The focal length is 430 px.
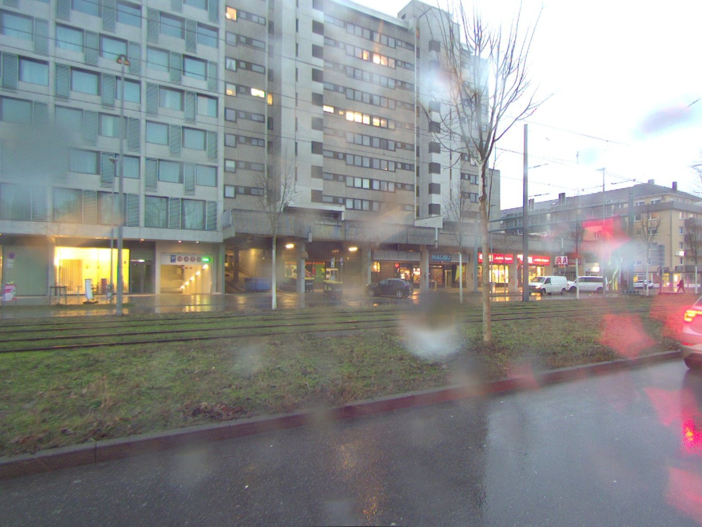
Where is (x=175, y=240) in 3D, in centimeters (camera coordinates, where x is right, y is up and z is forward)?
(-1479, 183, 3683)

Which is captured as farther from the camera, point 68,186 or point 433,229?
point 433,229

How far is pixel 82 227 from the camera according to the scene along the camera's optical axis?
31.7 meters

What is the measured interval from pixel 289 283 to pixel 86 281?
18.3 meters

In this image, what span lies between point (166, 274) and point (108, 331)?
47.5 meters

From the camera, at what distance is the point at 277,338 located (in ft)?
26.8

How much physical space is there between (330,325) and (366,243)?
3354 cm

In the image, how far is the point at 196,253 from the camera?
124 feet

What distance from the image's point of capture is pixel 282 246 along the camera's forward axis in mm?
45253

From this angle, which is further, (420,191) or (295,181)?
(420,191)

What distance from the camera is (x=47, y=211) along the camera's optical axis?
30.7 m

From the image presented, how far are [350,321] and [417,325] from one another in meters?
1.98

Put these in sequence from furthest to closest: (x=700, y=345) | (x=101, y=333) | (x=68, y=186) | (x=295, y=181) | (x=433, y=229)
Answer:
1. (x=295, y=181)
2. (x=433, y=229)
3. (x=68, y=186)
4. (x=101, y=333)
5. (x=700, y=345)

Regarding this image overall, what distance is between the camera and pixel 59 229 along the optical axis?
30978 millimetres

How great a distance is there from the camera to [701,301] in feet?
20.3

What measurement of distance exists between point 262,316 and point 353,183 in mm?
45511

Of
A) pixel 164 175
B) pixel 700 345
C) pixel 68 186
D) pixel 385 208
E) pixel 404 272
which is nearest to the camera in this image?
pixel 700 345

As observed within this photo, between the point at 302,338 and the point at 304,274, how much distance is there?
3253 centimetres

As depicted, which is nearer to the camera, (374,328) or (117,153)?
(374,328)

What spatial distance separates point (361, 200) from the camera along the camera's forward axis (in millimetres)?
57389

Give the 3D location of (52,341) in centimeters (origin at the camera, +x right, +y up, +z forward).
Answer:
(-534, -134, 787)

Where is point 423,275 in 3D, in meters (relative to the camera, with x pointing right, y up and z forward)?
(8.02, -1.24, 47.40)

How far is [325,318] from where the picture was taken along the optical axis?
12374mm
